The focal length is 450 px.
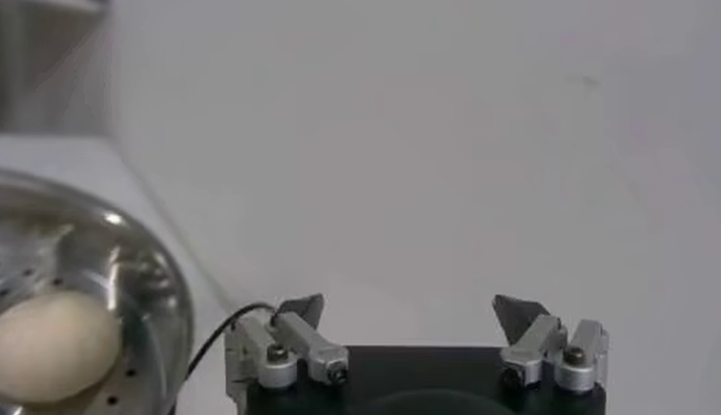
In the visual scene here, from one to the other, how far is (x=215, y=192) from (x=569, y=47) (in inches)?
18.85

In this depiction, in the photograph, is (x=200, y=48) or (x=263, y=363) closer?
(x=263, y=363)

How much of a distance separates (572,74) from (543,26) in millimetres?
42

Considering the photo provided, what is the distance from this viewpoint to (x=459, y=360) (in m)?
0.155

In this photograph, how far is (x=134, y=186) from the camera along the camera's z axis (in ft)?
2.475

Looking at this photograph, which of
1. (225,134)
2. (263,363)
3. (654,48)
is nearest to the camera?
(263,363)

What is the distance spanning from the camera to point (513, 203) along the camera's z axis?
0.331 metres

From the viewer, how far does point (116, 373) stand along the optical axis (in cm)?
33.2

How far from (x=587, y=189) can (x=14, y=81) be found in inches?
55.23

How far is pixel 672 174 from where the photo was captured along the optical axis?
0.260 metres

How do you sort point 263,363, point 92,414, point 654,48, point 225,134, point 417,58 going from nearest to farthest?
1. point 263,363
2. point 654,48
3. point 92,414
4. point 417,58
5. point 225,134

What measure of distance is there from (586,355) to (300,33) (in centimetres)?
43.1

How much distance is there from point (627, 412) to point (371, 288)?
23.2 cm

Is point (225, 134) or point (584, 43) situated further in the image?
point (225, 134)

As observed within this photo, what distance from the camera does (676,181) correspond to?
260 mm

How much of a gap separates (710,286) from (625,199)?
0.227ft

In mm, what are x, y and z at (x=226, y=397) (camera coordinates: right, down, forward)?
(-149, 213, 516)

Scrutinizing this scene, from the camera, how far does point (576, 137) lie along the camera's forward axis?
0.296 meters

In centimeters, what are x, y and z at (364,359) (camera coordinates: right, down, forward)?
(0.2, 5.3, 15.8)

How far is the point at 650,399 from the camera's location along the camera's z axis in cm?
28.2

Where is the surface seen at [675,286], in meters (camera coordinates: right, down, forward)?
(0.195, 0.049, 0.265)

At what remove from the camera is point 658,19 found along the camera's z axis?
26.0cm

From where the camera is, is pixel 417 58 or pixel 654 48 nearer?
pixel 654 48
